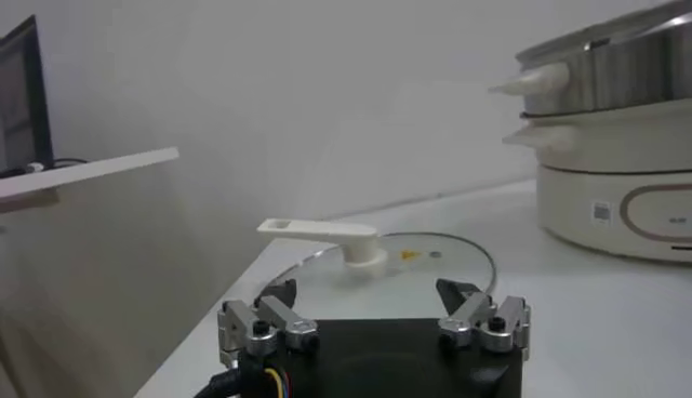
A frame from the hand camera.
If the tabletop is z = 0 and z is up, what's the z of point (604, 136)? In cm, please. approximately 12.7 cm
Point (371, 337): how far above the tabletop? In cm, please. approximately 11.6 cm
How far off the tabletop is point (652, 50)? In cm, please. approximately 19.2 cm
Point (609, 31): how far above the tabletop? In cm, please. approximately 21.6 cm
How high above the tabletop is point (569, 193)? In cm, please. approximately 6.6 cm
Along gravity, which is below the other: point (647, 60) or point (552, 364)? point (552, 364)
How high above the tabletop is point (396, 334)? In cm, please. approximately 11.4 cm
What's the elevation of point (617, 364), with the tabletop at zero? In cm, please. approximately 0.0 cm
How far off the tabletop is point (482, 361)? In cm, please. approximately 10.9 cm
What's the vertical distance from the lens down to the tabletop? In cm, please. approximately 19.8 cm
